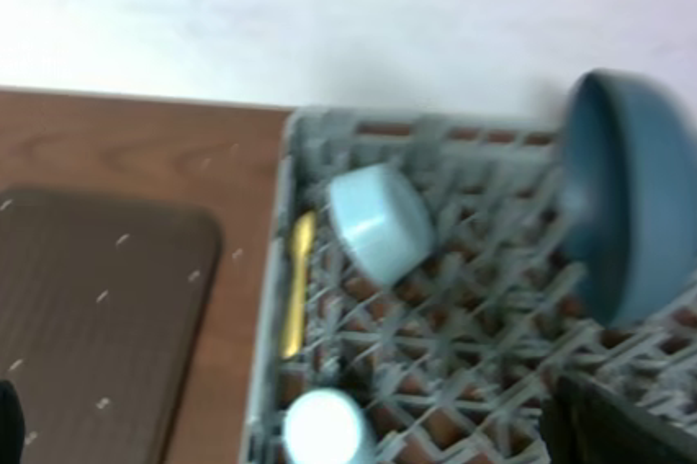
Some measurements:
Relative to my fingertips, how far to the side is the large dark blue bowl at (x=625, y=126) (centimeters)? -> right 23.2
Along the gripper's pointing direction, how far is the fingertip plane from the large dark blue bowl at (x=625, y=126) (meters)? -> 0.276
